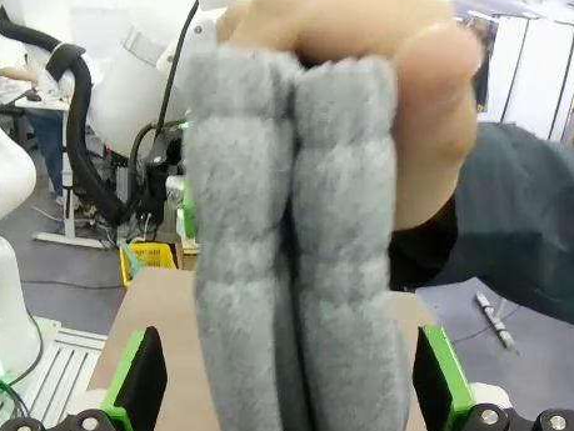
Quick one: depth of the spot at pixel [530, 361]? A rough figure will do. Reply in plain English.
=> It's 2.0 m away.
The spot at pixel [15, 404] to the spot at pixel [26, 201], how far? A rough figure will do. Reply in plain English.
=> Roughly 2.5 m.
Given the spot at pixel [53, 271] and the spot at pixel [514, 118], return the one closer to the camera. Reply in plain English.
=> The spot at pixel [53, 271], by the look of it.
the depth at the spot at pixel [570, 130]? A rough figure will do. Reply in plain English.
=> Looks like 3.9 m.
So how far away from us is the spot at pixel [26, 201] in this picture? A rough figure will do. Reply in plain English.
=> The camera is 2.7 m from the spot at pixel [26, 201].
